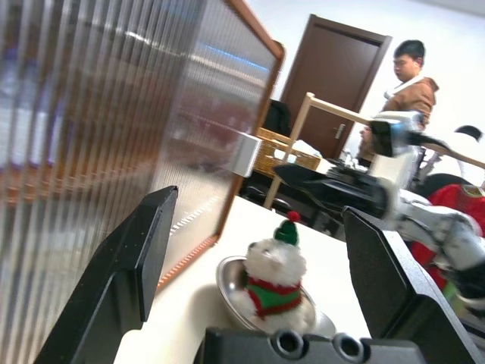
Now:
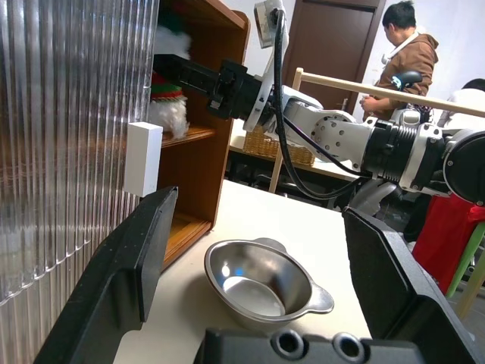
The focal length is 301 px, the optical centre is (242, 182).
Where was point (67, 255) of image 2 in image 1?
hidden
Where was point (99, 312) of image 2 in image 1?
on the gripper
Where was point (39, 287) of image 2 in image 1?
hidden
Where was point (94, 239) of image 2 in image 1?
hidden
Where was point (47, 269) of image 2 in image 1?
hidden
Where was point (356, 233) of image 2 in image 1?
on the gripper
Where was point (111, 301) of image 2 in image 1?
on the gripper
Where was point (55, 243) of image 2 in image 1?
hidden
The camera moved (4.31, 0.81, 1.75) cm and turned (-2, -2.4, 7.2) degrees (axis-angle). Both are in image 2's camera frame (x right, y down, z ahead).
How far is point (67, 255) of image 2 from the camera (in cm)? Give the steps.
Match in image 1: hidden, so can't triangulate
Estimated depth ≈ 21.3 cm
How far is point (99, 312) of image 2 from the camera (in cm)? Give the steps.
Match in image 1: it moves with the camera, so can't triangulate
Estimated depth ≈ 6.3 cm
